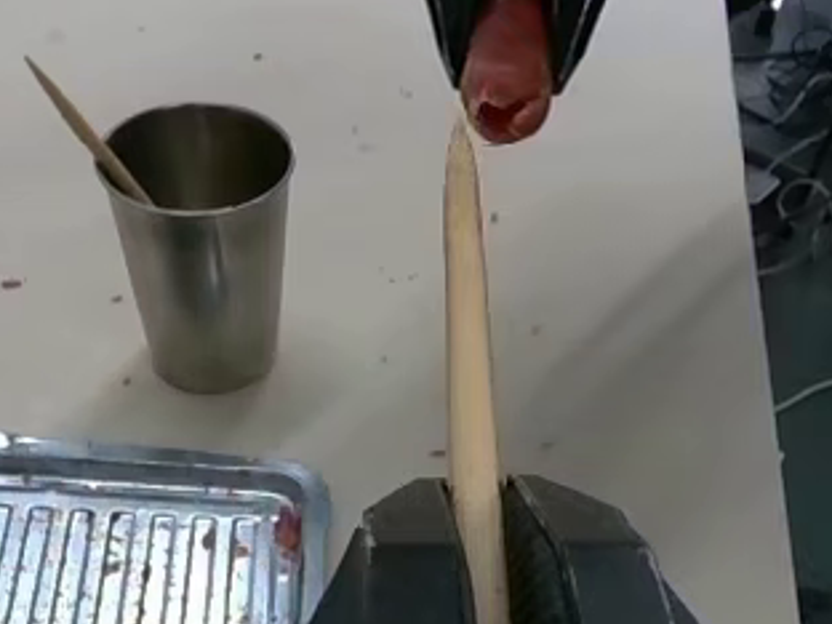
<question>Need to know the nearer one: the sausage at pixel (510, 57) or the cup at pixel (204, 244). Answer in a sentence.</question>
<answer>In the depth comparison of the sausage at pixel (510, 57) and the cup at pixel (204, 244), the closer one is the sausage.</answer>
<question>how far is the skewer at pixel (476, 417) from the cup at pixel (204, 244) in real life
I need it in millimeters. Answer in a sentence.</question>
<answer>A string stretched from the cup at pixel (204, 244) to the skewer at pixel (476, 417) would measure 229 millimeters.</answer>
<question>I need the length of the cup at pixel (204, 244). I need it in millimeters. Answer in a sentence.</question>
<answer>The length of the cup at pixel (204, 244) is about 94 millimeters.</answer>
